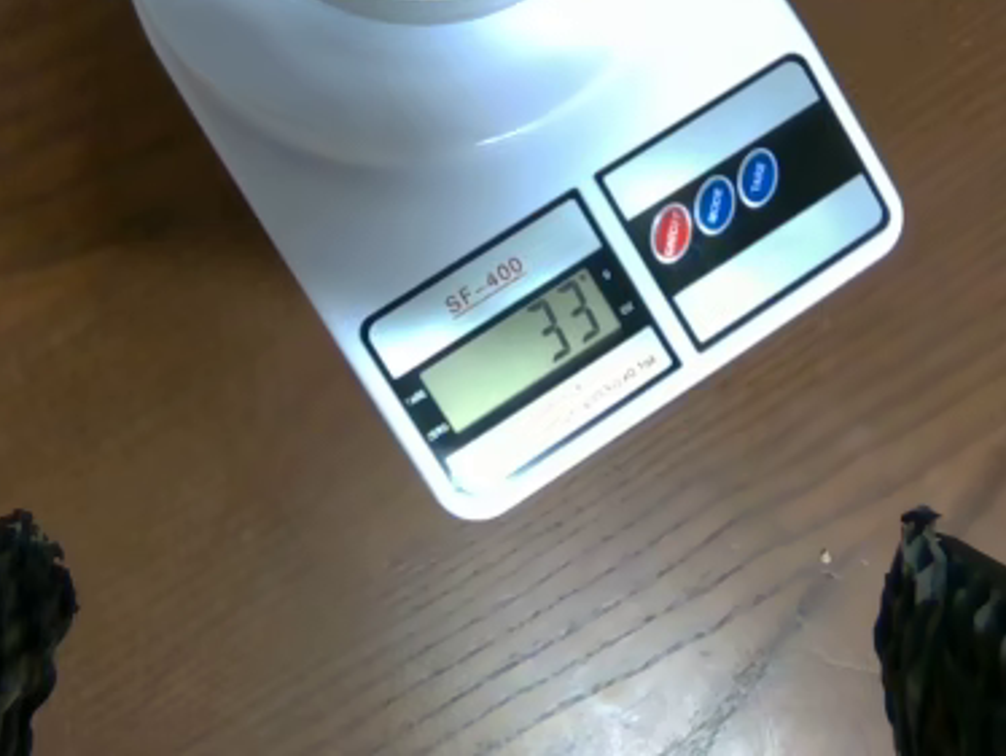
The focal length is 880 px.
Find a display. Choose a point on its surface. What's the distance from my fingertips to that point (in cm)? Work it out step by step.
Where the fingertips would meet: pixel (471, 582), depth ≈ 9.5 cm
Display: pixel (555, 326), depth ≈ 22.7 cm
Ahead = object depth - fingertip depth = 22.7 - 9.5 = 13.2 cm
Right of the fingertips ≈ 2.0 cm
Down from the fingertips ≈ -2.0 cm
Total distance = √(ahead² + right² + down²) = √(13.2² + 2.0² + (-2.0)²) = 13.5 cm
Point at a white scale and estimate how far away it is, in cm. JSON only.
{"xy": [566, 186], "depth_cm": 22.8}
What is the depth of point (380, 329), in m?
0.221
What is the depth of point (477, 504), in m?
0.223
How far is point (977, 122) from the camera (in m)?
0.262
